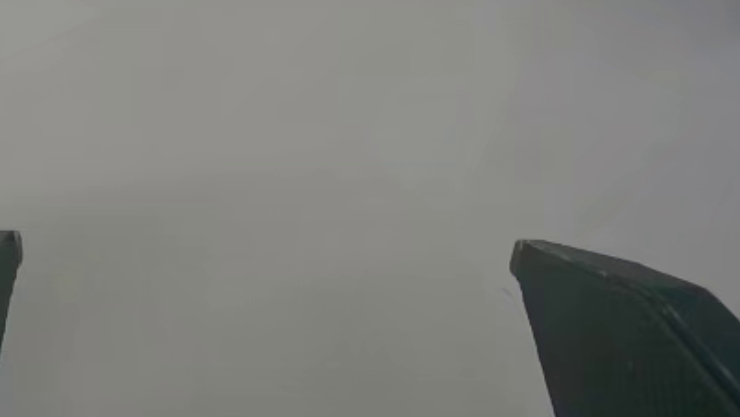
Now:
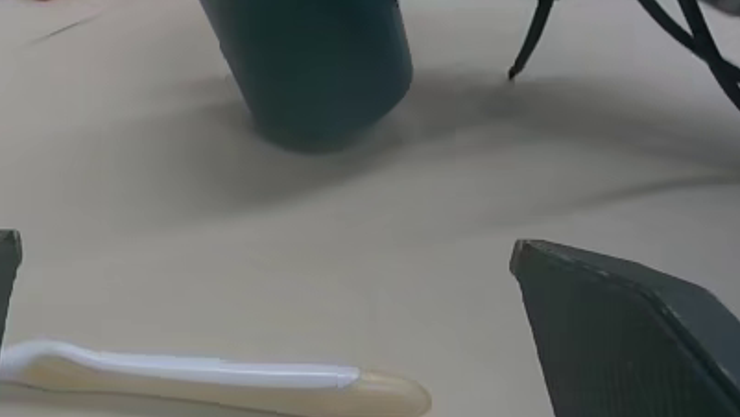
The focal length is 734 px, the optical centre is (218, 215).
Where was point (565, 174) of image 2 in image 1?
out of view
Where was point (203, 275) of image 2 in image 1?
out of view
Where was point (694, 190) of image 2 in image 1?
out of view
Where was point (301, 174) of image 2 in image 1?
out of view
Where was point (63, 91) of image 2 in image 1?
out of view
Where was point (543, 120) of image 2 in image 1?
out of view
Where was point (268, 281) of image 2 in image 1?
out of view
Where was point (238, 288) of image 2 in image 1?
out of view
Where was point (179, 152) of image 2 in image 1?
out of view
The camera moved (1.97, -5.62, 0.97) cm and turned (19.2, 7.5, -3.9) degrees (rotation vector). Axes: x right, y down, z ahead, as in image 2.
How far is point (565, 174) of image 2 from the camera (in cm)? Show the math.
Match in image 1: out of view, so can't triangulate
Estimated depth ~ 28.7 cm
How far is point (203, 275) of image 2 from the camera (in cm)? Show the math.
Match in image 1: out of view, so can't triangulate
Estimated depth ~ 23.6 cm
